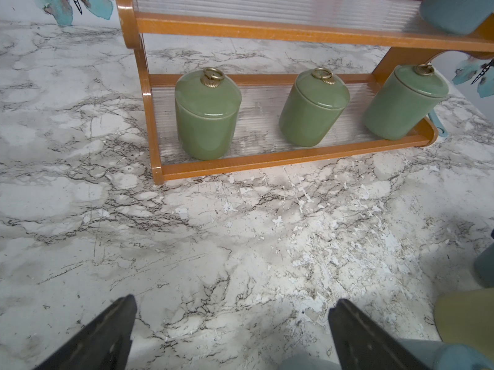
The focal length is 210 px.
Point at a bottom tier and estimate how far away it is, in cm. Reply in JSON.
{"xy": [260, 148], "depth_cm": 32.4}
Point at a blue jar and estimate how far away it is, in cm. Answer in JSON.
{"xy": [455, 16], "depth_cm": 25.6}
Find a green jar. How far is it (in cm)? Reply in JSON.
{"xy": [208, 98], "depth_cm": 21.5}
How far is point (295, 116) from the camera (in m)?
0.286
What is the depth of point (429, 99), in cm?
29.7
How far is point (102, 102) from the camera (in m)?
0.317
